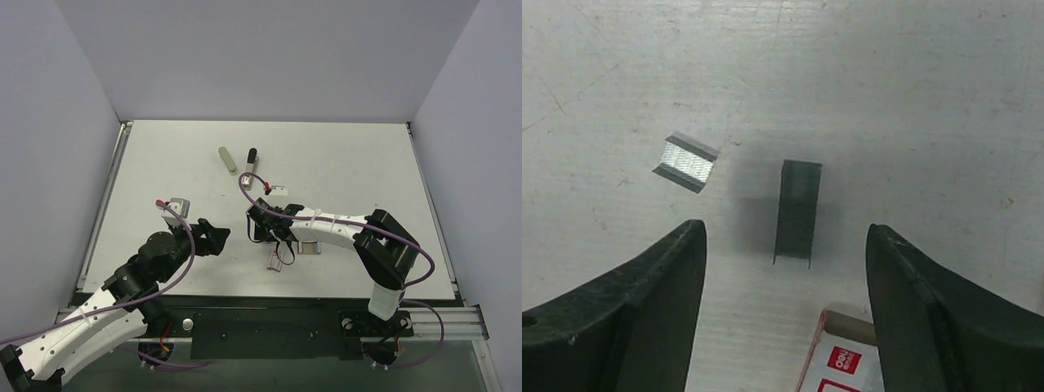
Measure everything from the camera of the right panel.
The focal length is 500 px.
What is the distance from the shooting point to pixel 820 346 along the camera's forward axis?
17.4 centimetres

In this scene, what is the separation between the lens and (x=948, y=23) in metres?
0.14

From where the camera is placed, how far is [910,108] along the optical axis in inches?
6.09

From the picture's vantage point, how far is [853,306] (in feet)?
0.59

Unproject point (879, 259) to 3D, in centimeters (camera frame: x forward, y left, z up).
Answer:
(12.4, -2.4, -1.6)

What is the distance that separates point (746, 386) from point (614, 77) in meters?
0.12

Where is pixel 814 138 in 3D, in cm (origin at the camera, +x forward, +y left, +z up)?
(16.2, -1.0, 1.9)

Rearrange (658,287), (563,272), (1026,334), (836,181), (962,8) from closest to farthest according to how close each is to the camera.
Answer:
1. (1026,334)
2. (658,287)
3. (962,8)
4. (836,181)
5. (563,272)

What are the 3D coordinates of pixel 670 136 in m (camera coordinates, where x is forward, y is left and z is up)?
(0.168, 0.038, 0.020)

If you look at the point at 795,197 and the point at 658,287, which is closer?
the point at 658,287

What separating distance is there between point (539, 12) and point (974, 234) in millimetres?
160

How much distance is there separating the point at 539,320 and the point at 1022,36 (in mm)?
144

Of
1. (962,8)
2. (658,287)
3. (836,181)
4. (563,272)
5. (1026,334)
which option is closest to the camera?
(1026,334)

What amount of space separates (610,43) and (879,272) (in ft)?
0.36

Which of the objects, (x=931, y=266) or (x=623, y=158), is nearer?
(x=931, y=266)

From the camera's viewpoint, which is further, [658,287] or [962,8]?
[962,8]

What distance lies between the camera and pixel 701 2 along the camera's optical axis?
152mm

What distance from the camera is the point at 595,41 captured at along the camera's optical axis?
0.526 feet

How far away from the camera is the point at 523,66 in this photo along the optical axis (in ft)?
0.55

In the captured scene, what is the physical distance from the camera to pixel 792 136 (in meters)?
0.16

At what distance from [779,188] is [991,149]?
0.07 meters

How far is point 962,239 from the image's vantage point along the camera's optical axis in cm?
16.7
